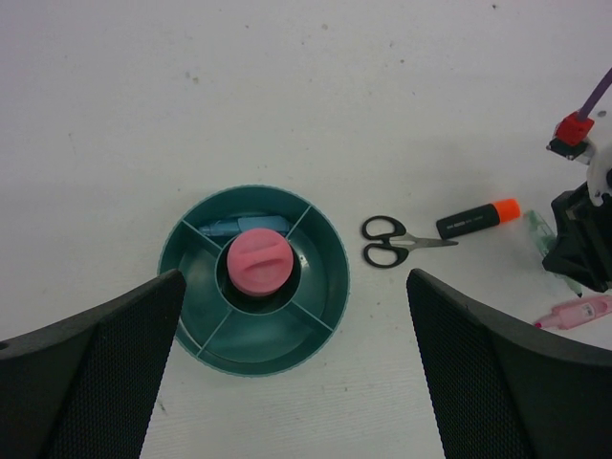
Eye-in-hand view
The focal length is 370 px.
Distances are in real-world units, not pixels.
Query: Judging from the image, how far is the spot at (215, 416) from the spot at (531, 170)?
Result: Approx. 18.5 in
Query: The spot at (438, 148) vs the spot at (350, 295): is the first one nearer the camera? Reply YES or NO.
Result: NO
Query: Camera-wise, the spot at (531, 170) or the spot at (215, 416), which is closer?
Result: The spot at (215, 416)
Query: Tell me if the spot at (139, 276) is farther away than the spot at (287, 50). Reply YES or NO.
Result: NO
Query: In this picture, how far from the camera is the spot at (259, 394)?
Result: Approx. 14.0 in
